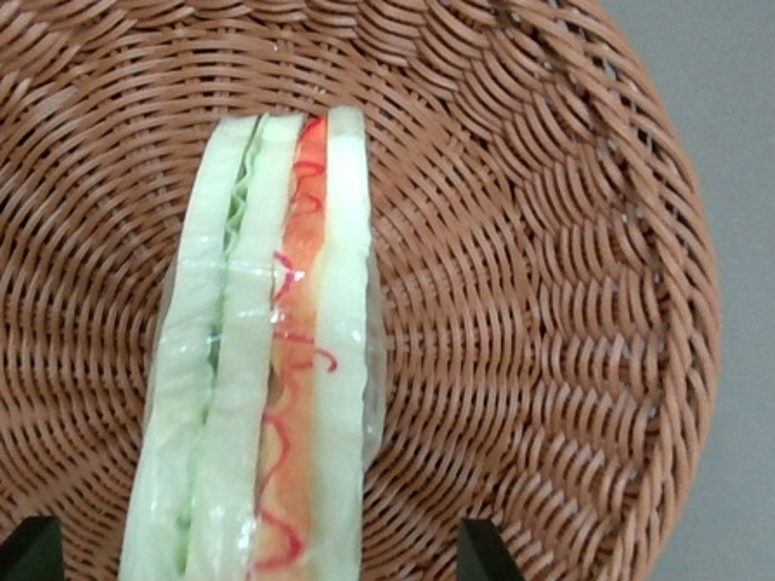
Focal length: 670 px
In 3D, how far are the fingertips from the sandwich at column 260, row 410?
36 millimetres
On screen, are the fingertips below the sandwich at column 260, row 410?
yes
